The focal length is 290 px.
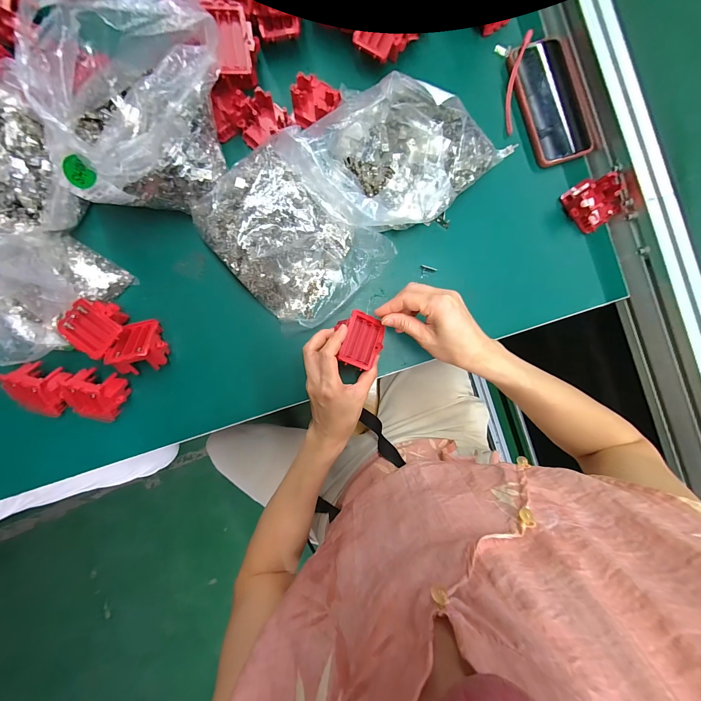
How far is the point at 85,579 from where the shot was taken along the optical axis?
1.07 metres

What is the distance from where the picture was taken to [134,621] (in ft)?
3.62

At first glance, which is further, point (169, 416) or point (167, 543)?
point (167, 543)

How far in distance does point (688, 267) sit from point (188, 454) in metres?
1.34

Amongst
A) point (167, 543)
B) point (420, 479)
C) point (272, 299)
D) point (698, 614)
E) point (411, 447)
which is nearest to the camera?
point (698, 614)

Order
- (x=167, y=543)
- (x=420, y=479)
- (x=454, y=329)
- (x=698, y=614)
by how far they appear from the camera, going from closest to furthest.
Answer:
(x=698, y=614) → (x=454, y=329) → (x=420, y=479) → (x=167, y=543)

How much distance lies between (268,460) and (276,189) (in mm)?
501

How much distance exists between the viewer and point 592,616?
170 millimetres

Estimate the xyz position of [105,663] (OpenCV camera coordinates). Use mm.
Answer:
(-927, 1184, 1114)

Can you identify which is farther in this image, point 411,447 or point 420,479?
point 411,447

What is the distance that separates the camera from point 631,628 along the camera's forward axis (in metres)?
0.17

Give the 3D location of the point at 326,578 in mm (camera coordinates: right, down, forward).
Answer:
(-22, 211, 272)

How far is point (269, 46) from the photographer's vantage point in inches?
15.49

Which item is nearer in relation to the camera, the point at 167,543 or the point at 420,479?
the point at 420,479

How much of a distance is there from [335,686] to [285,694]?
0.04 metres

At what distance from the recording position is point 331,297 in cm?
40.1

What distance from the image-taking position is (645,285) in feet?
1.32

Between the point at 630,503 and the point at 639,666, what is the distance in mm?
121

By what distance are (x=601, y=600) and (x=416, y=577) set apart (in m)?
0.12

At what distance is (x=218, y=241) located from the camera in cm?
36.2

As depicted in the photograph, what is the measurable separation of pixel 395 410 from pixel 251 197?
0.40m

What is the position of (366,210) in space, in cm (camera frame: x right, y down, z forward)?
(1.8, -15.4, 32.4)

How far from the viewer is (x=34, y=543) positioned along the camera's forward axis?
1084mm
